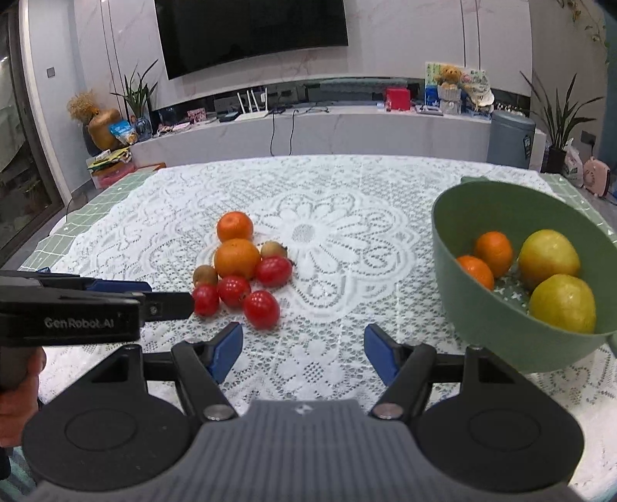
What depth would a depth sensor at the camera report for pixel x=405, y=389, in inches?
Answer: 2.7 inches
What distance separates pixel x=331, y=85 from pixel x=103, y=158, in inches?
Answer: 68.8 inches
Tell me if pixel x=103, y=338 is beyond 2.4 inches from the camera. Answer yes or no.
Answer: yes
Tell me the distance from the viewpoint to pixel x=446, y=260. Answer in inches.
Answer: 6.6 inches
Depth reading at pixel x=103, y=158, in inches?
Answer: 67.9 inches
